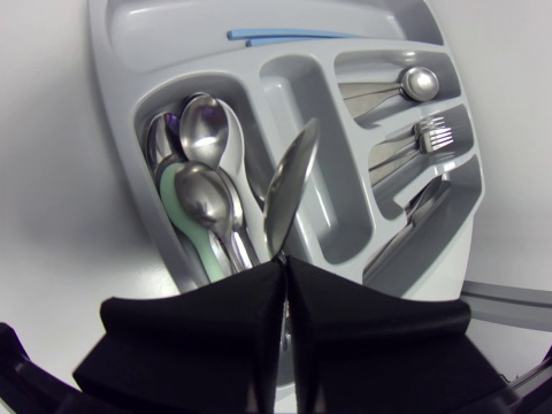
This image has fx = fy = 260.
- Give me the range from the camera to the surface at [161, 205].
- 111 millimeters.
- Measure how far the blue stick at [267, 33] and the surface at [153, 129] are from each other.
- 111 millimeters.
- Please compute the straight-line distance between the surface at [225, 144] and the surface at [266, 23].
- 112 millimeters.
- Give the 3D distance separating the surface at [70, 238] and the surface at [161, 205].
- 63 millimeters.
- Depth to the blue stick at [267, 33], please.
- 160 millimeters.
